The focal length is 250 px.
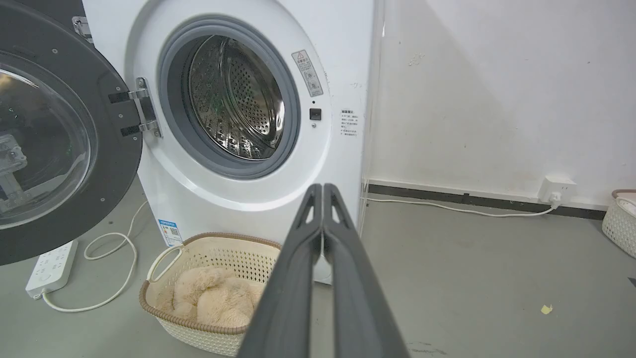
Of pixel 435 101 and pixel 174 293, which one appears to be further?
pixel 435 101

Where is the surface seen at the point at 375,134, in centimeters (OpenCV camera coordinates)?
(24.0, -16.5, 96.6)

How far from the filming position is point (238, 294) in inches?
21.48

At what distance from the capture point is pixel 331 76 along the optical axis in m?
0.404

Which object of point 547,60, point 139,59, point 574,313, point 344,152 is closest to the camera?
point 344,152

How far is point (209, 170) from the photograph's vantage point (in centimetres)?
60.9

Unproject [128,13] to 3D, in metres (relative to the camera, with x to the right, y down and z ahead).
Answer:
(-0.369, -0.321, 0.461)

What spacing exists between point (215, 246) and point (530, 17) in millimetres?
1130

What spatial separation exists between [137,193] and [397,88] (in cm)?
125.0

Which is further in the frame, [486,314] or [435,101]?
[435,101]

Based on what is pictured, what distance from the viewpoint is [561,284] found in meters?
0.651

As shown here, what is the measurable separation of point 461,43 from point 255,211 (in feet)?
2.692

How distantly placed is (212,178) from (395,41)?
72.7 centimetres

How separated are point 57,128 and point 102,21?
0.803ft

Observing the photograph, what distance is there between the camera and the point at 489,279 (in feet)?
2.241

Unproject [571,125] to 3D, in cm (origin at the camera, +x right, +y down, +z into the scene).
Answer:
(87.0, -17.2, 78.1)

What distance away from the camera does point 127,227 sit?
0.925m

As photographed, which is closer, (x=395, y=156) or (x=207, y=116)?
(x=207, y=116)

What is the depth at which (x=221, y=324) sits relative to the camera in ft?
1.619

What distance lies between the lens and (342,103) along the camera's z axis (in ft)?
1.379

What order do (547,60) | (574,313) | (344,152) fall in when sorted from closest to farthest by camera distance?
1. (344,152)
2. (574,313)
3. (547,60)

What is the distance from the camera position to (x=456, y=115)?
858 mm

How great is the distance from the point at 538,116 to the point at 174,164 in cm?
115.3
